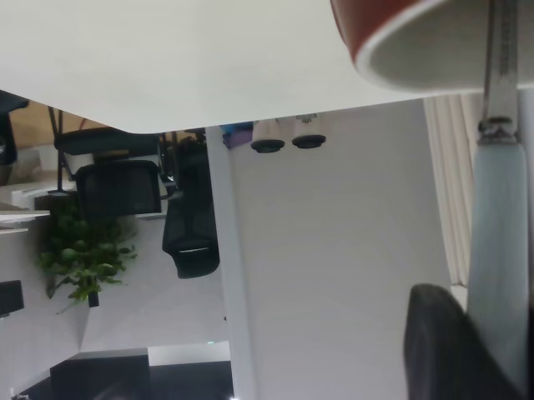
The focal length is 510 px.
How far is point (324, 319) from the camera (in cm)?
163.8
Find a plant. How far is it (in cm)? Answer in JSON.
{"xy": [84, 254], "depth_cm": 541.7}
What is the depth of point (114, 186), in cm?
336.8
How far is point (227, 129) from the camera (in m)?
1.596
